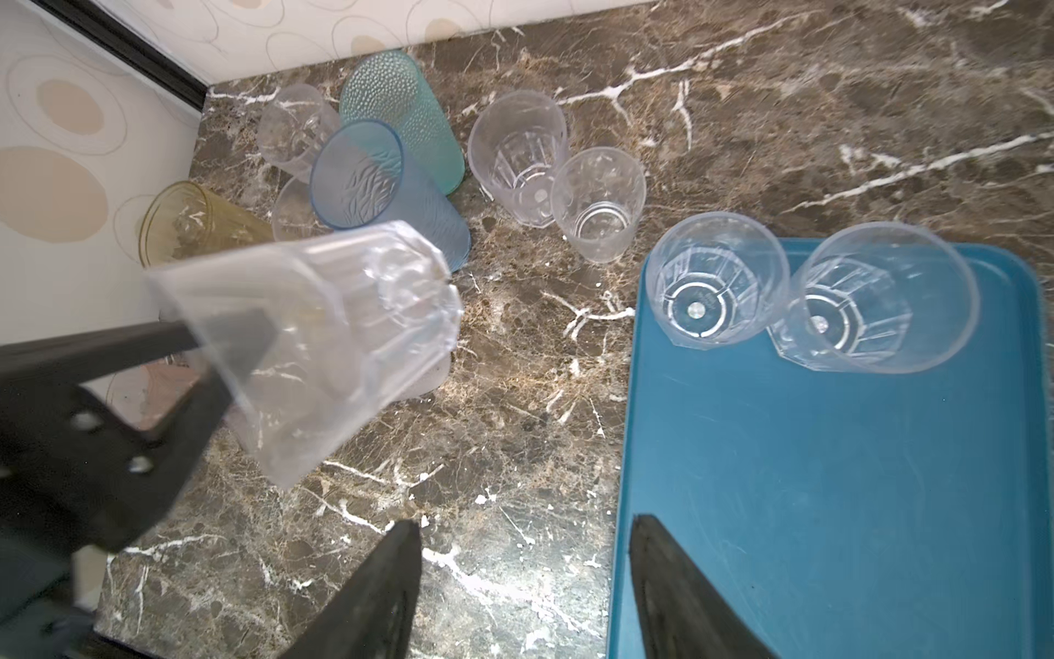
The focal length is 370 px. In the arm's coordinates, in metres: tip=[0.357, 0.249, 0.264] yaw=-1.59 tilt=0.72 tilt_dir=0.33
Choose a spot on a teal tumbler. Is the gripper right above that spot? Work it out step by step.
Teal tumbler: pixel (386, 92)
Where the gripper would land: (604, 447)
Gap right in the image ≈ -0.181 m
Gap up in the image ≈ 0.297 m
Image right, in the arm's axes = (cos(yaw), sin(yaw)) = (cos(-1.59), sin(-1.59)) = (-0.019, -1.000)
Image up, in the arm's axes = (-sin(yaw), cos(yaw)) = (1.000, -0.019)
Move = gap right * image right + gap up * image up = -0.181 * (-0.019, -1.000) + 0.297 * (1.000, -0.019) = (0.300, 0.175) m
Target = tip + move = (0.357, 0.249) + (0.300, 0.175) = (0.657, 0.424) m
Length of the move = sqrt(0.300^2 + 0.175^2) = 0.347 m
Lined up (within 0.02 m)? 0.347 >= 0.02, so no
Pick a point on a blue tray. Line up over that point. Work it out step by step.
Blue tray: pixel (858, 515)
Where the gripper would land: (604, 447)
Gap right in the image ≈ 0.182 m
Gap up in the image ≈ -0.038 m
Image right, in the arm's axes = (cos(yaw), sin(yaw)) = (cos(-1.59), sin(-1.59)) = (-0.019, -1.000)
Image up, in the arm's axes = (-sin(yaw), cos(yaw)) = (1.000, -0.019)
Move = gap right * image right + gap up * image up = 0.182 * (-0.019, -1.000) + (-0.038) * (1.000, -0.019) = (-0.041, -0.181) m
Target = tip + move = (0.357, 0.249) + (-0.041, -0.181) = (0.316, 0.068) m
Length of the move = sqrt((-0.041)^2 + (-0.181)^2) = 0.186 m
Already lined up (within 0.02 m)? 0.186 >= 0.02, so no
